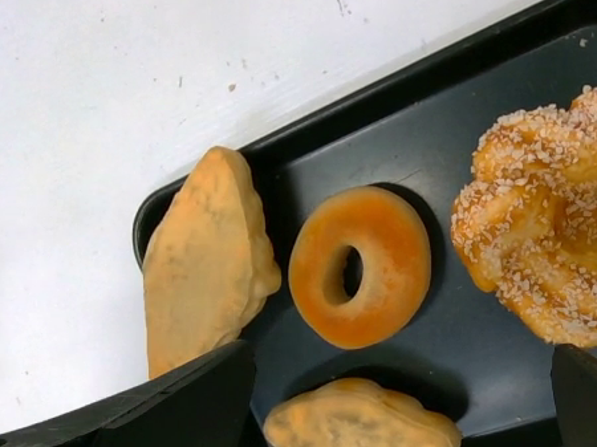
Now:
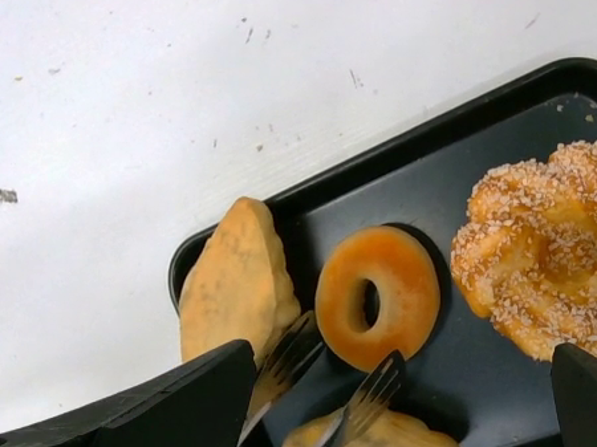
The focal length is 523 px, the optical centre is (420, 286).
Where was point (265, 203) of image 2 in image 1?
[241, 153]
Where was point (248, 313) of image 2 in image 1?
[221, 281]
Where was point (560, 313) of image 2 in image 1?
[579, 291]
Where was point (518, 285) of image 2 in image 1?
[530, 257]
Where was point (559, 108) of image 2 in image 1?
[582, 42]
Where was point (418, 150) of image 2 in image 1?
[415, 92]
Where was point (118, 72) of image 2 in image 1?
out of view
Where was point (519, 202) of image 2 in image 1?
[535, 157]
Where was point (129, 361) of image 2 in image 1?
[97, 327]
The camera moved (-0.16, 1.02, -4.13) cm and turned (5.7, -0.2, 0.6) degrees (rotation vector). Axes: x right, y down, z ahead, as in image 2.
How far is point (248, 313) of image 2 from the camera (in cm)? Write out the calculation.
In image 1: (221, 281)
Lens distortion: small
Without the rotation = (221, 281) rotated by (-5.7, 0.2, -0.6) degrees = (222, 335)
Parallax in x = 222 - 248 = -26 px
Pixels from centre = 222 - 420 = -198 px
Depth = (focal length * move right - pixels from centre * move ahead) / parallax = (523 * (-0.16) - (-198) * (-4.13)) / (-26) = (-83.68 - 817.74) / (-26) = -901.42 / (-26) = 34.7 cm
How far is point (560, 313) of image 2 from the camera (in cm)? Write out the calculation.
In image 1: (579, 291)
Lens distortion: small
Without the rotation = (579, 291) rotated by (-5.7, 0.2, -0.6) degrees = (582, 342)
Parallax in y = 342 - 313 = 29 px
Pixels from centre = 342 - 286 = 56 px
Depth = (focal length * move down - pixels from centre * move ahead) / parallax = (523 * 1.02 - 56 * (-4.13)) / 29 = (533.46 - (-231.28)) / 29 = 764.74 / 29 = 26.4 cm
